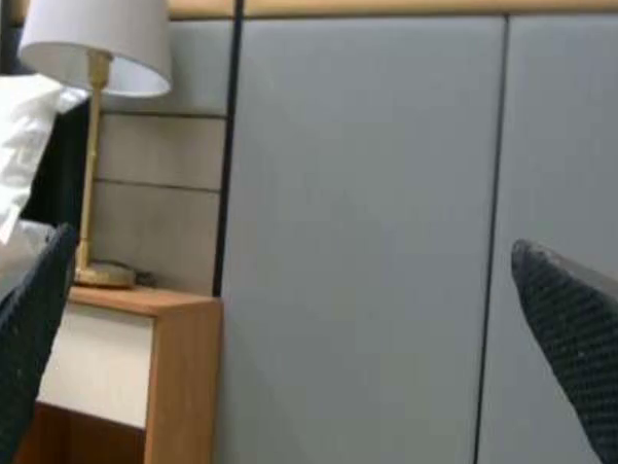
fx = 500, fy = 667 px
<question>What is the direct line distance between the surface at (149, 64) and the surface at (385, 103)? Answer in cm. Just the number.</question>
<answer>47.0</answer>
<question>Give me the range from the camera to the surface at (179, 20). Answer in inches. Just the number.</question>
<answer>45.2</answer>
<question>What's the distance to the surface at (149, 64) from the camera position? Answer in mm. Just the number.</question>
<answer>964</answer>
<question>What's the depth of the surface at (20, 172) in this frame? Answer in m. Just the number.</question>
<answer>1.033</answer>
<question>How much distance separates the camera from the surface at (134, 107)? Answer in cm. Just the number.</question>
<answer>116.2</answer>
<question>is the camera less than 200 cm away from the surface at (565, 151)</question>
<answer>Yes</answer>
